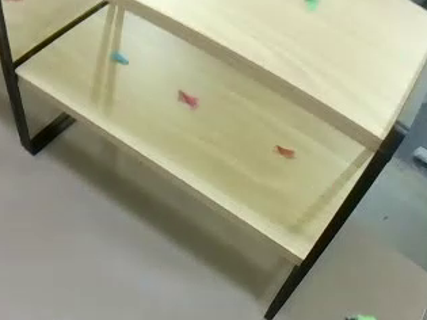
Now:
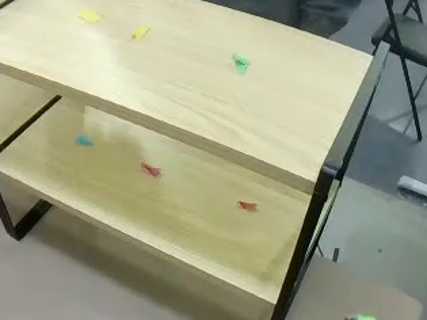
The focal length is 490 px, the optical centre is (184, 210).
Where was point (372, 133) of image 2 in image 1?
hidden
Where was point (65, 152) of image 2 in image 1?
[98, 68]
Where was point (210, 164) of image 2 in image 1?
[251, 102]
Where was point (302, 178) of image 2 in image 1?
[370, 133]
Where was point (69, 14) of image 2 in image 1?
out of view
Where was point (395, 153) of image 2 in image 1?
[415, 123]
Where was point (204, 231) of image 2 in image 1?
[237, 171]
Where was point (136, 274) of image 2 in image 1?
[153, 205]
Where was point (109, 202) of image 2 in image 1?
[140, 127]
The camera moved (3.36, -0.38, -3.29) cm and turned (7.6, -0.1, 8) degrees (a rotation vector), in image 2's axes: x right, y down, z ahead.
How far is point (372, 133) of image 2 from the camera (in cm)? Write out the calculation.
In image 1: hidden, so can't triangulate
Depth ≈ 211.3 cm
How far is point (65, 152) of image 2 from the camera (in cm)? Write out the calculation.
In image 1: (98, 68)
Lens distortion: too large to triangulate
Depth ≈ 61.5 cm
